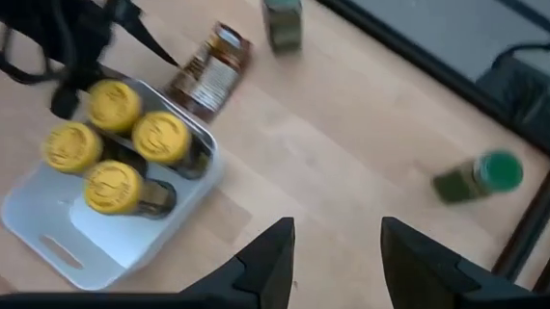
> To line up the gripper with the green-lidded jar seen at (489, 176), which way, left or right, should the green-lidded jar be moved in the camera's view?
Left
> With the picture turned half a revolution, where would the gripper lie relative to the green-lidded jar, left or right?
Right
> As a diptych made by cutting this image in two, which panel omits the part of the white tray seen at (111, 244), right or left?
Right
